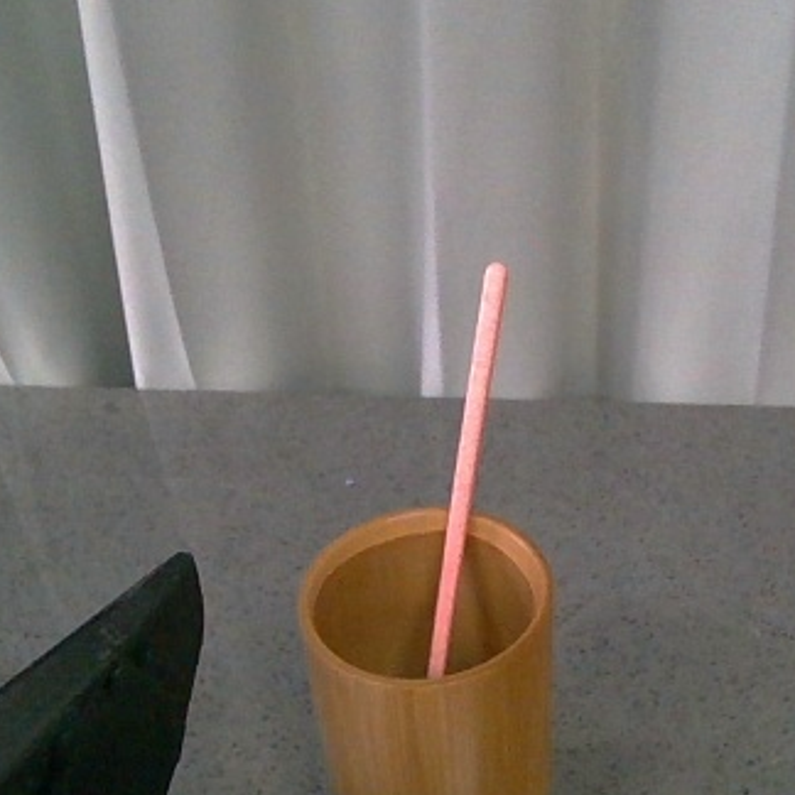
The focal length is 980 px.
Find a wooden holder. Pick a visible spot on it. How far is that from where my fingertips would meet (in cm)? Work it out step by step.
Where the fingertips would meet: at (580, 582), depth ~ 10.0 cm
Wooden holder: at (440, 761), depth ~ 29.9 cm
Forward = object depth - fingertip depth = 29.9 - 10.0 = 19.9 cm
Right of the fingertips ~ -2.7 cm
Down from the fingertips ~ 10.0 cm
Total distance = sqrt(forward**2 + right**2 + down**2) = sqrt(19.9**2 + (-2.7)**2 + 10.0**2) = 22.4 cm
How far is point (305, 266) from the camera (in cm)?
65.1
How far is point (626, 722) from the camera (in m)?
0.429
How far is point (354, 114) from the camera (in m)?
0.595
